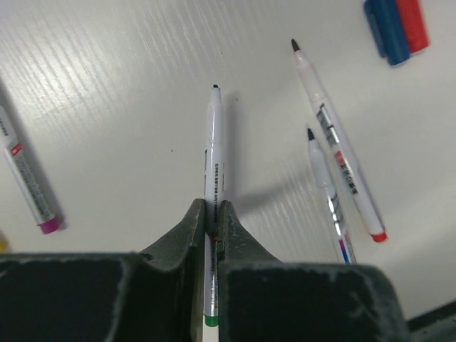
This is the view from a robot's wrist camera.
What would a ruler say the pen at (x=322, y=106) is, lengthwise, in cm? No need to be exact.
13 centimetres.

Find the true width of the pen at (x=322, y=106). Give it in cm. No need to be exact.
1 centimetre.

